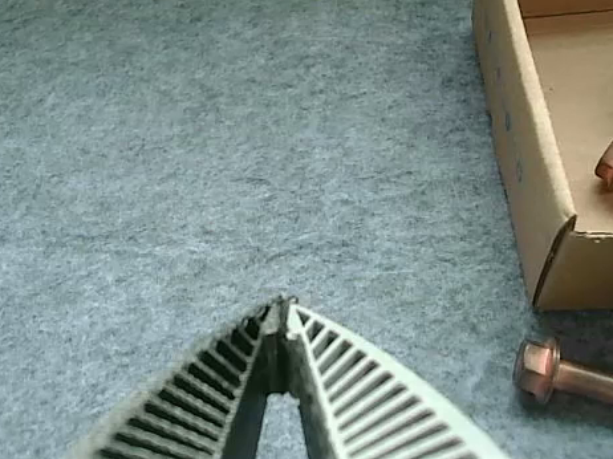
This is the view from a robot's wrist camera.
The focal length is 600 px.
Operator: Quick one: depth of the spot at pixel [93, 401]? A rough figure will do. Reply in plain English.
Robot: Relative to the camera, the spot at pixel [93, 401] sits at a depth of 20 cm.
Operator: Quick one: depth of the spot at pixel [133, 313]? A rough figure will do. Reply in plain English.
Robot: Relative to the camera, the spot at pixel [133, 313] sits at a depth of 22 cm.
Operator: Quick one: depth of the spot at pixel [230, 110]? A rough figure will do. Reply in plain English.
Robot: Relative to the camera, the spot at pixel [230, 110] sits at a depth of 28 cm.
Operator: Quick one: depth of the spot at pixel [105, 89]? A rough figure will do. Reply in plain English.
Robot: Relative to the camera, the spot at pixel [105, 89] sits at a depth of 30 cm.
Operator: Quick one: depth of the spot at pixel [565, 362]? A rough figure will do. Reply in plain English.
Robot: Relative to the camera, the spot at pixel [565, 362] sits at a depth of 18 cm.
